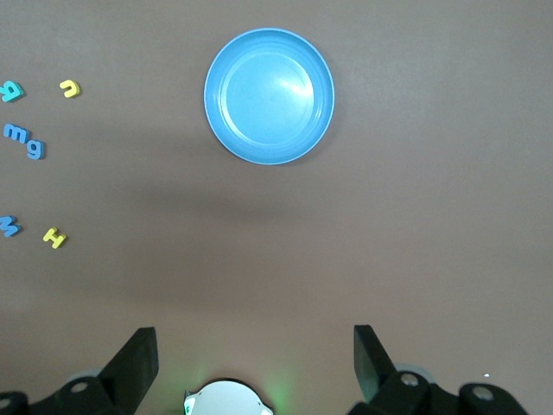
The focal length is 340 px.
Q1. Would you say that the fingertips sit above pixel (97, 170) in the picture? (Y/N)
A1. N

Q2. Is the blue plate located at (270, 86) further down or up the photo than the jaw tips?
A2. up

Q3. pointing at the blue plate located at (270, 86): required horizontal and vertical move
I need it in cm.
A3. right by 0.1, up by 20.5

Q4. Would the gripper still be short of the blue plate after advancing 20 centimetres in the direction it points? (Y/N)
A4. Y

